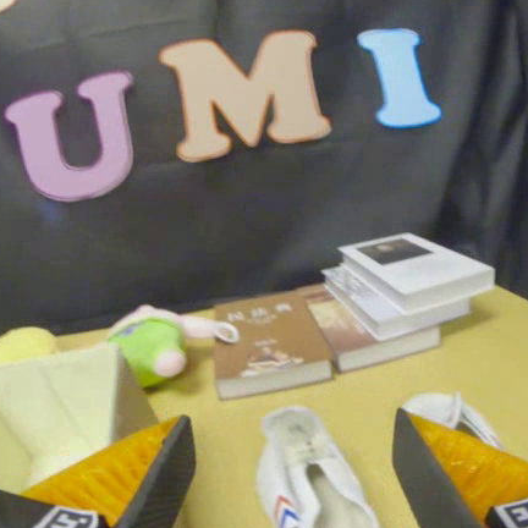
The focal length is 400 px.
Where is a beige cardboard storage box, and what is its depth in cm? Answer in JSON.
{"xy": [37, 411], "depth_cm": 36.0}
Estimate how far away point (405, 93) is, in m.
0.926
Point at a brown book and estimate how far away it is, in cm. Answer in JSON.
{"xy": [276, 358], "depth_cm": 55.0}
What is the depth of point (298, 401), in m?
0.505
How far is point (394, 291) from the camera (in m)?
0.592
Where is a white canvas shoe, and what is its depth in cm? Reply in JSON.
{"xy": [309, 487], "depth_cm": 27.9}
